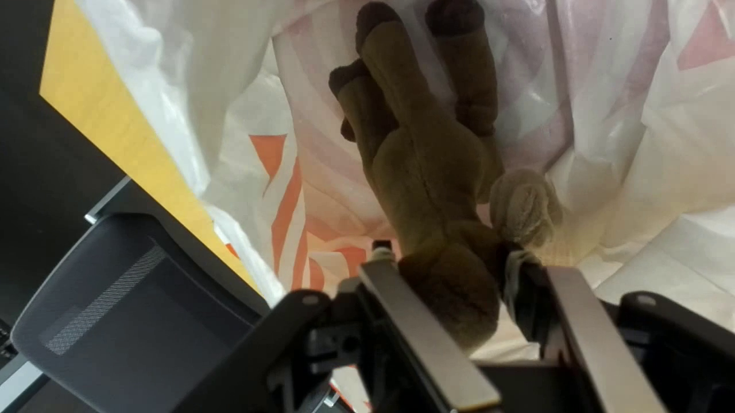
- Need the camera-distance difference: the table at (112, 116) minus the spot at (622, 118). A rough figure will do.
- 221 millimetres
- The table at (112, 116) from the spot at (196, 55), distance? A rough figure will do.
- 408 millimetres
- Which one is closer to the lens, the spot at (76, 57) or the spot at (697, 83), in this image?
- The spot at (697, 83)
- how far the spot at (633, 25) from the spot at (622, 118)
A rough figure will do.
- 50 millimetres
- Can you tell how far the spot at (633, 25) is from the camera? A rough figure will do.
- 212 millimetres
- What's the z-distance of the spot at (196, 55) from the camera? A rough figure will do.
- 128 millimetres
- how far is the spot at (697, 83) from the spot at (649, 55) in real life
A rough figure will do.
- 28 millimetres
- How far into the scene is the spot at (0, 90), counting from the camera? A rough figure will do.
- 2521 millimetres
